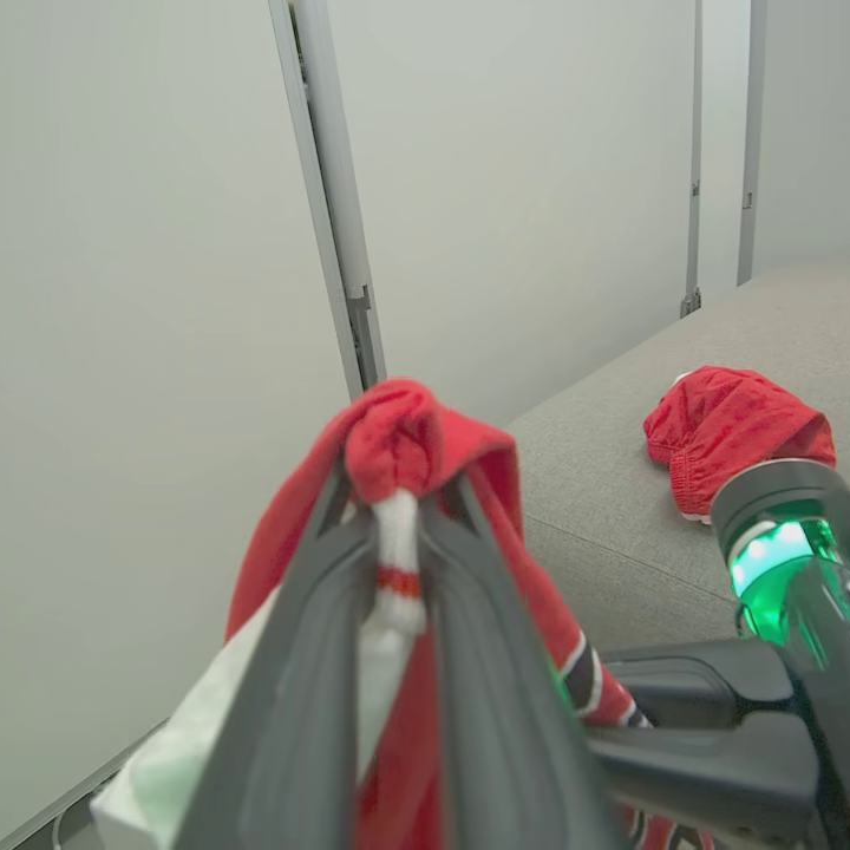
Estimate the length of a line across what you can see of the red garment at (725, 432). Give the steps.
Real size ~ 12.6 cm
Endpoints: (654, 460), (803, 403)
Size in pixels = sqrt((803 - 654)**2 + (460 - 403)**2) = 160 px
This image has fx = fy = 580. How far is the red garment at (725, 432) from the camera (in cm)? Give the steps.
Distance from the camera = focal length * real size / size in pixels = 580 * 12.6 / 160 = 45.7 cm
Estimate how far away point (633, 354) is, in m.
0.793
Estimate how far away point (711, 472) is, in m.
0.426
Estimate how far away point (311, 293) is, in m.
0.735
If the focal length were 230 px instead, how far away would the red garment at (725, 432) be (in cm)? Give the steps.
Distance from the camera = focal length * real size / size in pixels = 230 * 12.6 / 160 = 18.1 cm
